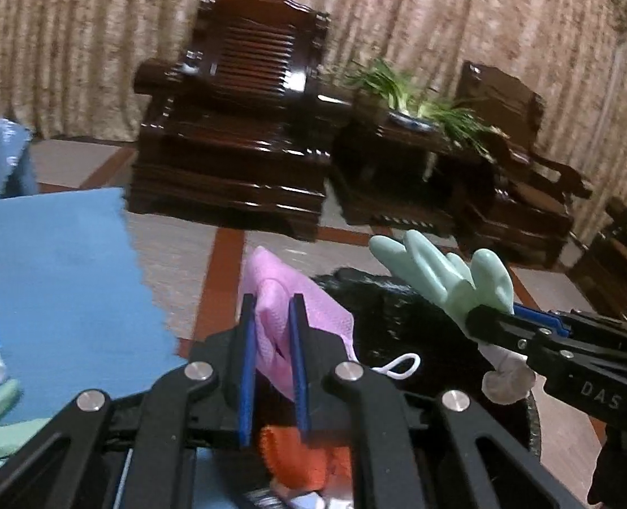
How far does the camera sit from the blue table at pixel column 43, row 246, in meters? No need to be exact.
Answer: 0.3 meters
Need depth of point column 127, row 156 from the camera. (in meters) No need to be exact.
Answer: 1.7 meters
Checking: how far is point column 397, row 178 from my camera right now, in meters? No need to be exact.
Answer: 1.8 meters
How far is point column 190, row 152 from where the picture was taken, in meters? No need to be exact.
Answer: 1.2 meters
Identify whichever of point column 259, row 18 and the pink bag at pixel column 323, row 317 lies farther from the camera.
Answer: point column 259, row 18
